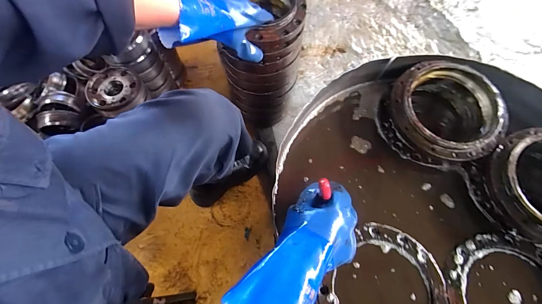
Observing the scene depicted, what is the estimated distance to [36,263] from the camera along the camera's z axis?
22.8 centimetres

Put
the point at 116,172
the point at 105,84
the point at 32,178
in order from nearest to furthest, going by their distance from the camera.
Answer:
the point at 32,178
the point at 116,172
the point at 105,84

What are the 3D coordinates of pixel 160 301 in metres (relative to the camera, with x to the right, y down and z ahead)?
(-0.228, 0.308, 0.568)

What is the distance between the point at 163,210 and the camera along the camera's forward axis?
32.18 inches

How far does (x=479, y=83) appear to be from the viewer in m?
0.509

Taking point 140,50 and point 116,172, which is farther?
point 140,50

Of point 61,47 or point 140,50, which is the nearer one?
point 61,47

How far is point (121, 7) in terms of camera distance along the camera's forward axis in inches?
12.48

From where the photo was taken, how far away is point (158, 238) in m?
0.788

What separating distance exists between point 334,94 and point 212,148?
0.296 metres

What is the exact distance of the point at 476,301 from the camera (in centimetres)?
43.6

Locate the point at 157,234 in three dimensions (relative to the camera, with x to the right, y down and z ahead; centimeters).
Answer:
(-32.5, 23.6, 79.2)

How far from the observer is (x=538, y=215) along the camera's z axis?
42.4 centimetres

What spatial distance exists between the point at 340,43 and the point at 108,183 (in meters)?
0.943

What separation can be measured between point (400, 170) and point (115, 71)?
67.7 centimetres

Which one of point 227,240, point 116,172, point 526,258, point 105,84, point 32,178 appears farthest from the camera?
point 227,240

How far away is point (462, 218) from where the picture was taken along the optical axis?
0.485 metres

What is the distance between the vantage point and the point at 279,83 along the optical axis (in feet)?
2.263

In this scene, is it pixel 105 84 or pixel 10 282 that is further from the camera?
pixel 105 84

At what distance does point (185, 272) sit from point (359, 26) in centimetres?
105.9

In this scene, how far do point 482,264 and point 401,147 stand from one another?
231 mm

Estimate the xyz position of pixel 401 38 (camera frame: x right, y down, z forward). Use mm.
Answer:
(503, -438, 1068)

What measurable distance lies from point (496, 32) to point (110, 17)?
4.277 ft
